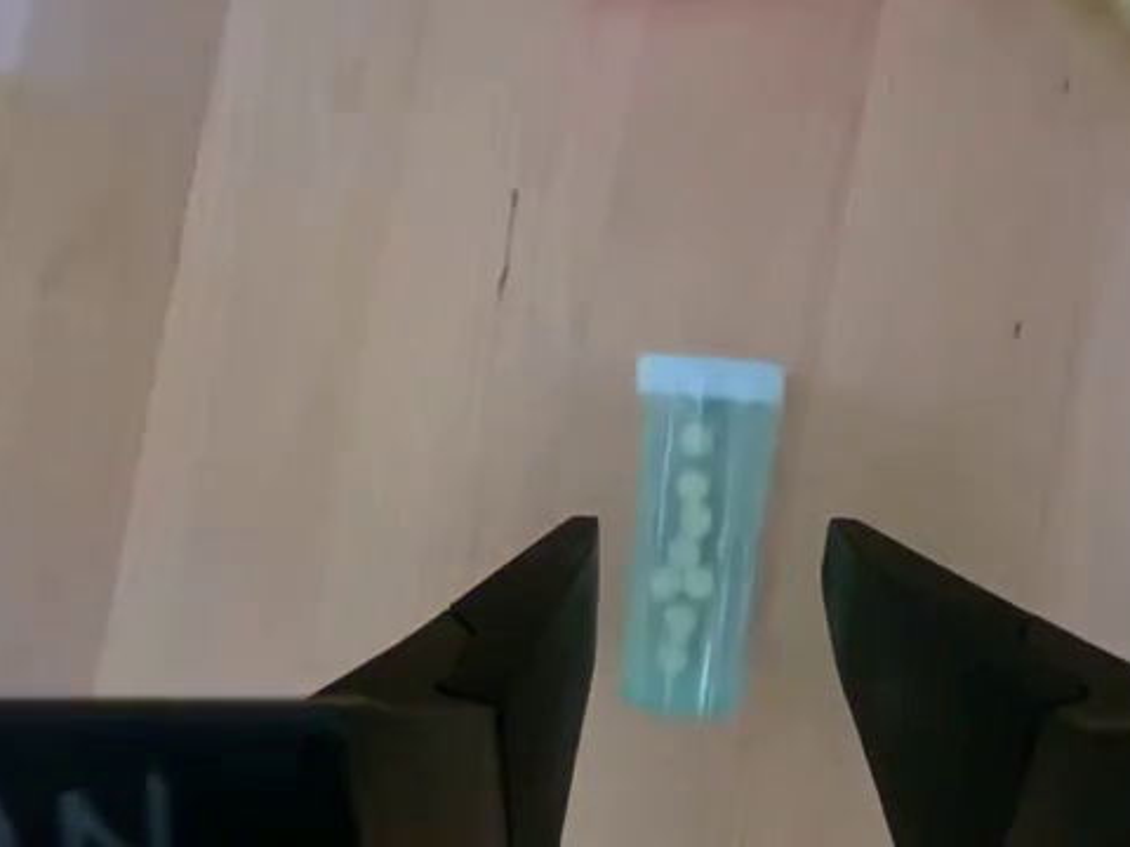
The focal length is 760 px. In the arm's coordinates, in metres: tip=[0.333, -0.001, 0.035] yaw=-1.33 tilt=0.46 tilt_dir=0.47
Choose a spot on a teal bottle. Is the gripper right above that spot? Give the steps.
Teal bottle: at (695, 537)
Going straight down, the gripper lands at: (718, 548)
Error right in the image ~ -0.005 m
Error up in the image ~ 0.002 m
Image right, in the arm's axes = (cos(yaw), sin(yaw)) = (cos(-1.33), sin(-1.33)) = (0.238, -0.971)
Image up, in the arm's axes = (-sin(yaw), cos(yaw)) = (0.971, 0.238)
Move = error right * image right + error up * image up = -0.005 * (0.238, -0.971) + 0.002 * (0.971, 0.238) = (0.001, 0.005) m
Target = tip + move = (0.333, -0.001) + (0.001, 0.005) = (0.334, 0.004) m
Distance to move = sqrt(0.001**2 + 0.005**2) = 0.005 m
Lined up (within 0.02 m)? 0.005 < 0.02, so yes
